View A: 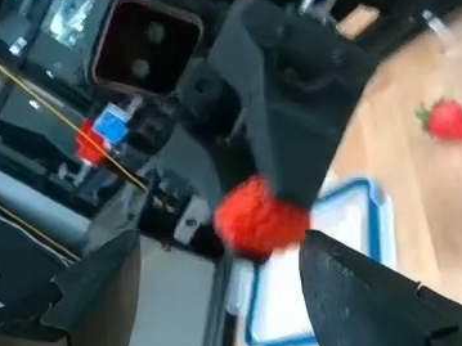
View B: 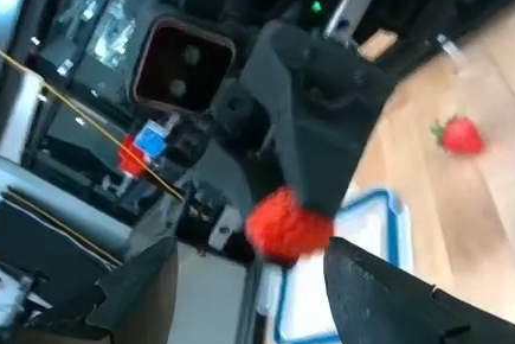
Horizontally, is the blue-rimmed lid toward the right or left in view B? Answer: right
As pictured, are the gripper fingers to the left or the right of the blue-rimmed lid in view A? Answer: left
